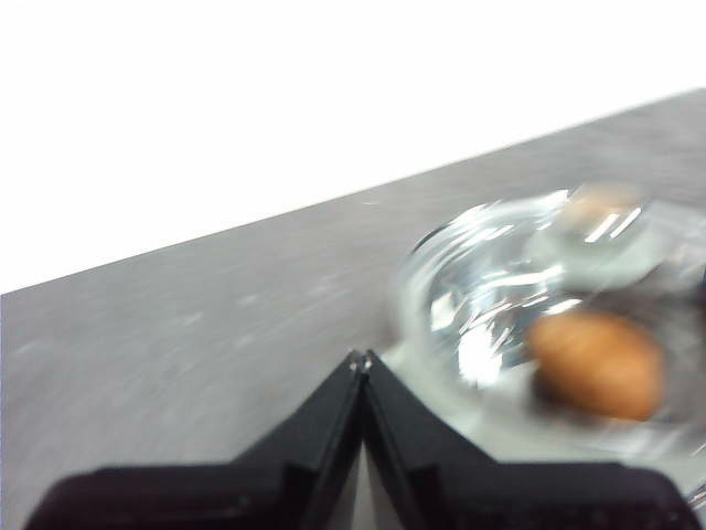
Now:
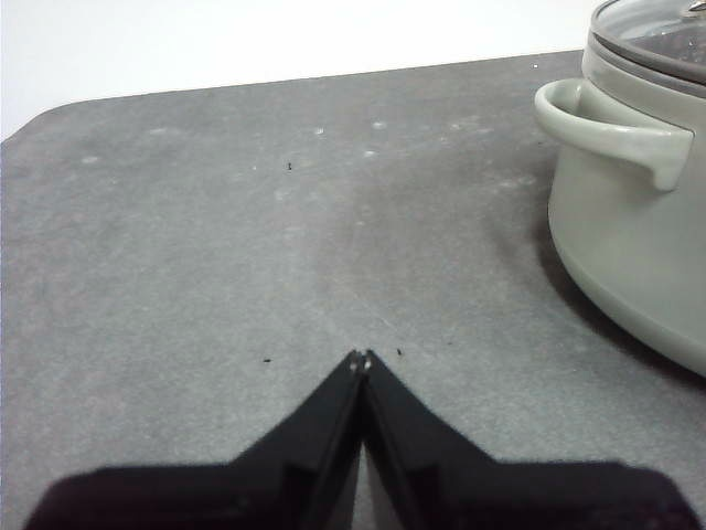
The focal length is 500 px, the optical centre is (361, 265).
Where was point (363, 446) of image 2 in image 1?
on the gripper
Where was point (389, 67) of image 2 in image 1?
[247, 224]
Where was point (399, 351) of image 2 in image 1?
out of view
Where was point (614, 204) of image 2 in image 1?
hidden
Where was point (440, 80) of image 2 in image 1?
[295, 234]
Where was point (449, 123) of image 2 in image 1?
[309, 290]
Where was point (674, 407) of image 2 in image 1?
out of view
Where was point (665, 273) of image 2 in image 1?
hidden
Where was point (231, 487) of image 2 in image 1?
on the gripper
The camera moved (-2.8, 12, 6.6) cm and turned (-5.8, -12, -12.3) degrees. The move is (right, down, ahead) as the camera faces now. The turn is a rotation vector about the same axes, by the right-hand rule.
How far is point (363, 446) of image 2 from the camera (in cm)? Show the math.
Match in image 1: it moves with the camera, so can't triangulate
Depth by eye ≈ 12.3 cm
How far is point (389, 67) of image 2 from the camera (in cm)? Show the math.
Match in image 1: (247, 224)
Lens distortion: small
Corrected for the turn = (247, 224) rotated by (5.8, 12, 12.3) degrees = (369, 162)
Shift in y = 162 − 67 = 95 px
Pixels from centre = 162 − 265 = -103 px
Depth = (focal length × move down − pixels from centre × move ahead) ÷ shift = (500 × 12 − (-103) × 6.6) ÷ 95 = (6000 − (-679.8)) ÷ 95 = 6679.8 ÷ 95 = 70.3 cm
